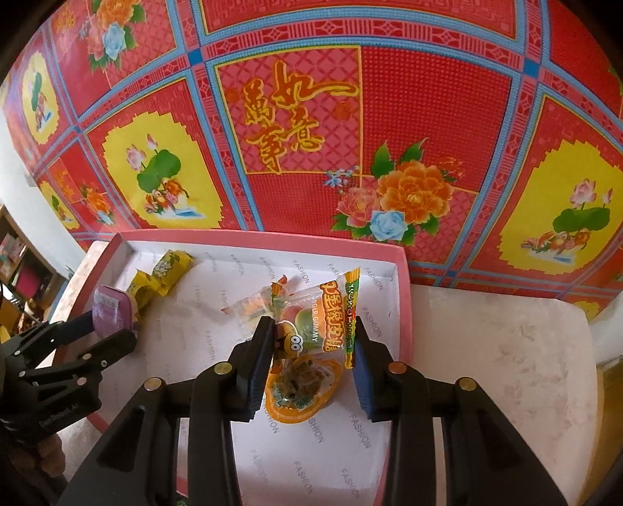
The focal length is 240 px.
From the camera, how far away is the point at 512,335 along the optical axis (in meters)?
0.124

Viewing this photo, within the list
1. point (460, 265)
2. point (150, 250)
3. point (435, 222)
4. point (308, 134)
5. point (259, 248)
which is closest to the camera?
point (308, 134)

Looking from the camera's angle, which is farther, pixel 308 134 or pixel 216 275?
pixel 216 275

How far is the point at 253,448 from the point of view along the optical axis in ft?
0.345

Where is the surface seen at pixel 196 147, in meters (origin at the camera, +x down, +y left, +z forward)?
(-0.066, 0.067, 0.116)

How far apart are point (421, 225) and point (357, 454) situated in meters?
0.137

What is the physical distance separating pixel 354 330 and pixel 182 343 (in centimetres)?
12.8

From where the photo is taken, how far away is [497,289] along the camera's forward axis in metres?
0.152

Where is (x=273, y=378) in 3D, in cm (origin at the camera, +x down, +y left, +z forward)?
(6.4, 2.1, 11.8)

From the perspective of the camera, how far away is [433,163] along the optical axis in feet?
0.317

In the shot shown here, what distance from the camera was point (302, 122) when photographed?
0.318ft

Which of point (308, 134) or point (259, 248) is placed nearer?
point (308, 134)

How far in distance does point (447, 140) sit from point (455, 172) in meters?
0.018

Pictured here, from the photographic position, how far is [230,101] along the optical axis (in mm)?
91

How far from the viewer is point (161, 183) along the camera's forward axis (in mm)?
144

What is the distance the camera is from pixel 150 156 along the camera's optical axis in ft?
0.408

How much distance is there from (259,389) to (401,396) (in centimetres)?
4.9
